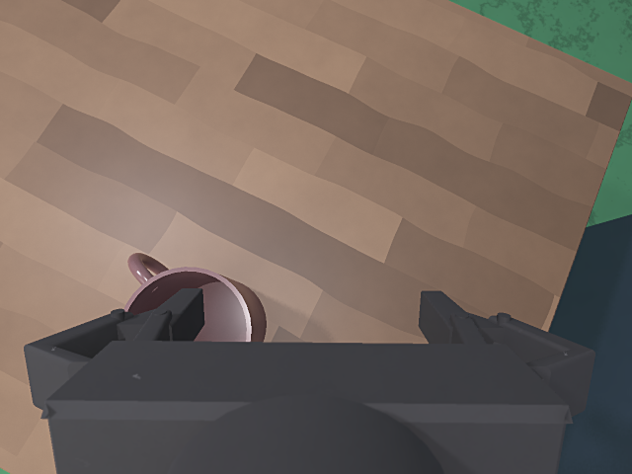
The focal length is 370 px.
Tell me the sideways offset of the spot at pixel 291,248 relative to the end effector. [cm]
left 2.2
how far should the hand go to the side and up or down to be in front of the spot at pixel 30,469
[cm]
left 24.2 and down 19.4
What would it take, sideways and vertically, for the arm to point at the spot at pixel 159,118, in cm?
left 16.0 and up 10.7
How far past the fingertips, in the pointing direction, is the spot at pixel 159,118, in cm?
24.0
